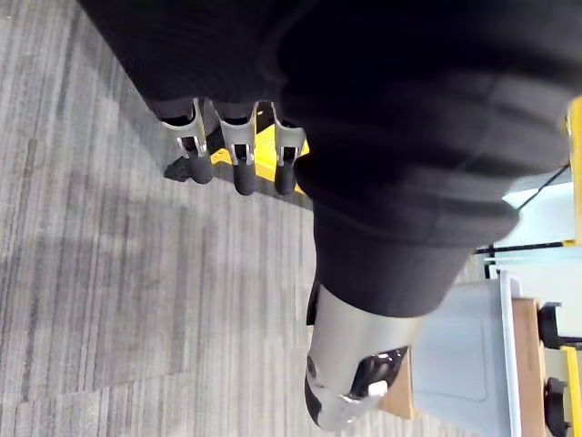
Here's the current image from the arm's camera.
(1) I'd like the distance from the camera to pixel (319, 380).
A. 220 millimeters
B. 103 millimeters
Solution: B
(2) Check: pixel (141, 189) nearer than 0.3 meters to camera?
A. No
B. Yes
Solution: A
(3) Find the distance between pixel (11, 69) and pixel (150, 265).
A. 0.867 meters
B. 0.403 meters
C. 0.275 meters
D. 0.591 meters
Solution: B
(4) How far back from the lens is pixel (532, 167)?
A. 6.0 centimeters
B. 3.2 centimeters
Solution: A
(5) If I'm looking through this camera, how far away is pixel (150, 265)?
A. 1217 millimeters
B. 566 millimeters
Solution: B
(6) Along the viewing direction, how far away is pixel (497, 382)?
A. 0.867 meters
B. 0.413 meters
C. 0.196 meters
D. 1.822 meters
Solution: A
